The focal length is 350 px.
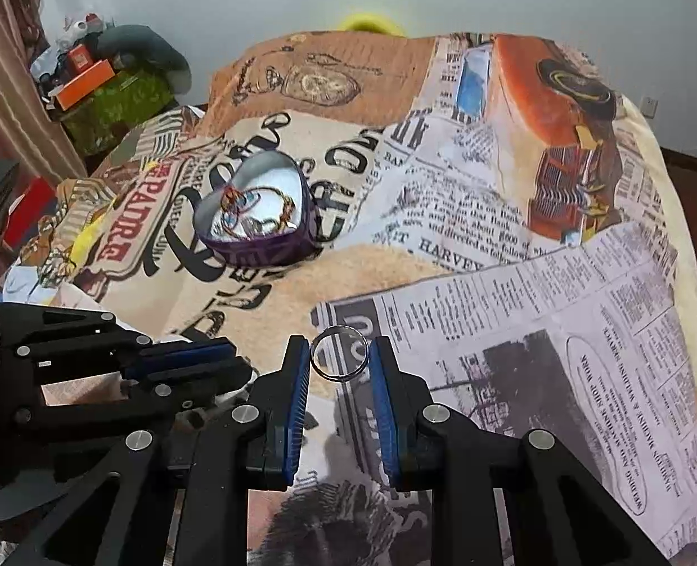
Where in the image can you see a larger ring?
(340,354)

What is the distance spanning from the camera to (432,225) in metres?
0.238

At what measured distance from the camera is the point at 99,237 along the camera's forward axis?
306 mm

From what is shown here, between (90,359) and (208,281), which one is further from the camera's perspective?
(208,281)

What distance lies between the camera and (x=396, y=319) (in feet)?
0.662

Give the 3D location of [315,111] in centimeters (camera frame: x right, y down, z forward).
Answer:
(-4.3, -23.1, 42.8)

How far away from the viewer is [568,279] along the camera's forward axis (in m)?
0.224

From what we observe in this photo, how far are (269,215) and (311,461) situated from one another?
18.6 cm

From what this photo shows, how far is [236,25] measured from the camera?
112.3cm

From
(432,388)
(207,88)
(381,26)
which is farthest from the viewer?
(207,88)

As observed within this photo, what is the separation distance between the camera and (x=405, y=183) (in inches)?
11.53

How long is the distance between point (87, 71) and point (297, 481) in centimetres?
162.1

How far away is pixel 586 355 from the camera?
18.7 centimetres

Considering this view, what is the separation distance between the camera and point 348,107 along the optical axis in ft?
1.441

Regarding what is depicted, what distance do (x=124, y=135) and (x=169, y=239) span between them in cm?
105.7

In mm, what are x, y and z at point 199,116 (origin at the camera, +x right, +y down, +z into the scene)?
(-419, -468, 836)

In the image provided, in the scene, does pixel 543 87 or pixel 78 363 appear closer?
pixel 78 363

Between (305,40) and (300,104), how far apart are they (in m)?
0.276

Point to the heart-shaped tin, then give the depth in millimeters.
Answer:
[255, 219], 255 millimeters

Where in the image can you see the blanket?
(458, 205)
